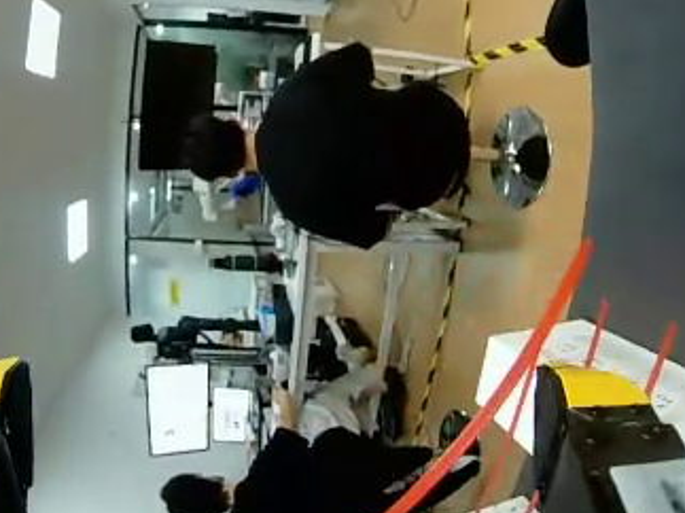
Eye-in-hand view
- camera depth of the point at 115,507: 251.7 centimeters
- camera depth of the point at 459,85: 196.1 centimeters
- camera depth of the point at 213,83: 190.9 centimeters
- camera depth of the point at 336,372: 288.7 centimeters
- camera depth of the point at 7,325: 259.9 centimeters
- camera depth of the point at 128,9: 432.7 centimeters
